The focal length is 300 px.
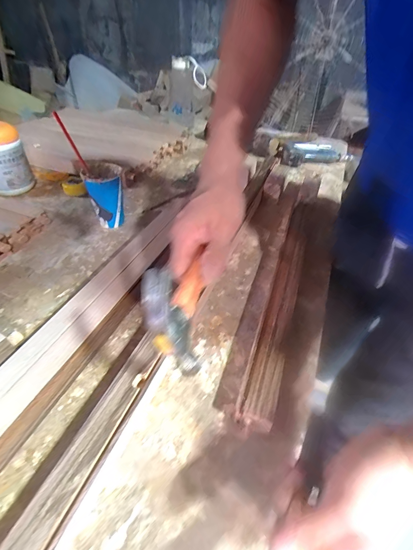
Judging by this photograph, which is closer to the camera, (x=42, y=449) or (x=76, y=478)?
(x=76, y=478)

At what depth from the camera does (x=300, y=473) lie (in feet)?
0.884

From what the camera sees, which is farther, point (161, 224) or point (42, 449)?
point (161, 224)

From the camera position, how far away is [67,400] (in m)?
0.389

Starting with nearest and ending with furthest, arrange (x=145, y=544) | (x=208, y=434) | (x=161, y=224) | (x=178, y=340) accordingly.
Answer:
(x=178, y=340), (x=145, y=544), (x=208, y=434), (x=161, y=224)

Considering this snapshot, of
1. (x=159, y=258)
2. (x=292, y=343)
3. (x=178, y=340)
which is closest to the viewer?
(x=178, y=340)

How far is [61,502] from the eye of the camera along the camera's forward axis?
0.928ft

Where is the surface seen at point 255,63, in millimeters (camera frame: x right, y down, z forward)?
(58, -249, 350)

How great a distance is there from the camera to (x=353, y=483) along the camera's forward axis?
0.208 meters

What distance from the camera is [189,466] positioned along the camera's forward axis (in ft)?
1.098

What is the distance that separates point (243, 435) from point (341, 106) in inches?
79.75

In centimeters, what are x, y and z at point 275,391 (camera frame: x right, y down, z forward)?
(8.6, 14.3, 36.7)

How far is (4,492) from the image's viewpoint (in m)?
0.316

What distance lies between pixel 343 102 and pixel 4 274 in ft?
6.610

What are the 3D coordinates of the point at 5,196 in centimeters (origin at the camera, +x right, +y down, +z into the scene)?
(-50.5, -19.8, 74.5)

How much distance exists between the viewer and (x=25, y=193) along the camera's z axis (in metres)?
0.778

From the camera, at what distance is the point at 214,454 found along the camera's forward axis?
34.5 centimetres

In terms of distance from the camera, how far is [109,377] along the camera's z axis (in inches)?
16.40

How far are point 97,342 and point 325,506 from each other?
337mm

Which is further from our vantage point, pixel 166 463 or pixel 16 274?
pixel 16 274

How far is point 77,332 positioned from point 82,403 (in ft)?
0.304

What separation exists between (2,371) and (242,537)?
0.327m

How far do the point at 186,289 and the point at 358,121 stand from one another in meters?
1.432
